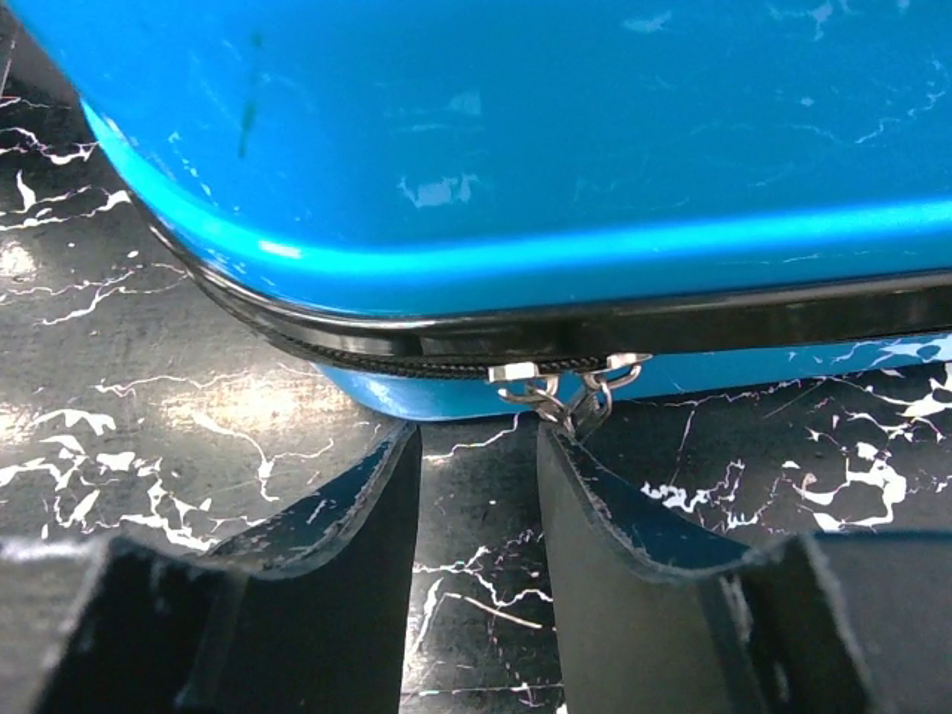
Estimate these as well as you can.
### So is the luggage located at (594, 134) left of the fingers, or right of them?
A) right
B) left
A

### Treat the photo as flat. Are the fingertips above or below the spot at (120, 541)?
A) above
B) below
A

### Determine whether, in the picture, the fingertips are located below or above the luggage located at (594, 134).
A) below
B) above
A

